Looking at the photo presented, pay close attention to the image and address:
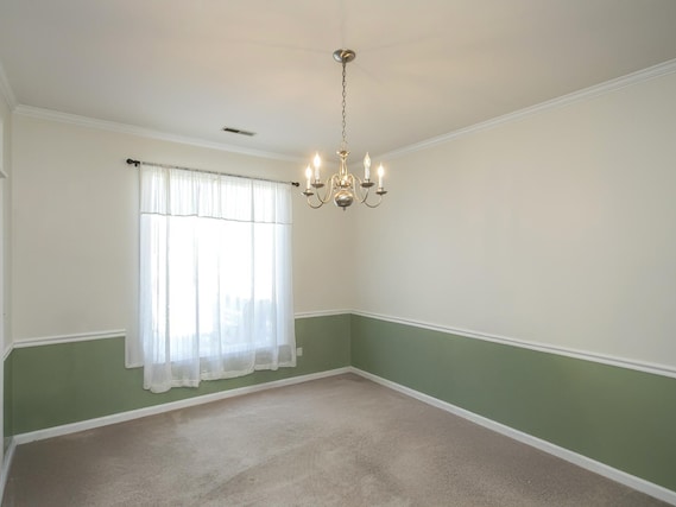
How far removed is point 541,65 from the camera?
2367mm

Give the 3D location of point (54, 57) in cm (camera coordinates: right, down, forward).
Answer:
(-168, -116, 229)

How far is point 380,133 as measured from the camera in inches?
145

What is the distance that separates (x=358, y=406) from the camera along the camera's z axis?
379 centimetres

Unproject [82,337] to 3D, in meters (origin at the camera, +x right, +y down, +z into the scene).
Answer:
(-2.19, 0.72, 3.30)

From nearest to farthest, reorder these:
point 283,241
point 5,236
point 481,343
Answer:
point 5,236
point 481,343
point 283,241

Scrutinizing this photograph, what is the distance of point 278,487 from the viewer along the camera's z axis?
2.47 m

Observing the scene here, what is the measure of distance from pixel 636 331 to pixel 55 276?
4.37m

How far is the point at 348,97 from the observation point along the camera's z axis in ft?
9.32

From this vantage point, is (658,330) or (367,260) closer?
(658,330)

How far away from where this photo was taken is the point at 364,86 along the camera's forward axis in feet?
8.67

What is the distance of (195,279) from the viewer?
3.74 metres

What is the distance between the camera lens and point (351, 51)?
218 centimetres

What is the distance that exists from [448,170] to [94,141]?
3.24 m

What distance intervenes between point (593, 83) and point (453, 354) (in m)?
2.46

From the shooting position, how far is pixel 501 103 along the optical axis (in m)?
2.95

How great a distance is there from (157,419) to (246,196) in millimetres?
2314

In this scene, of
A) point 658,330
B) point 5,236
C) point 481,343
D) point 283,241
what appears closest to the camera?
point 658,330

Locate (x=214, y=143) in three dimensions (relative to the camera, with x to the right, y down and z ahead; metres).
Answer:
(-1.27, -1.14, 3.95)

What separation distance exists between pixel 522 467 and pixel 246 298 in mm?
2871

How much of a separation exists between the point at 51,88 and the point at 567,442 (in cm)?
450

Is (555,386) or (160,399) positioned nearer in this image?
(555,386)
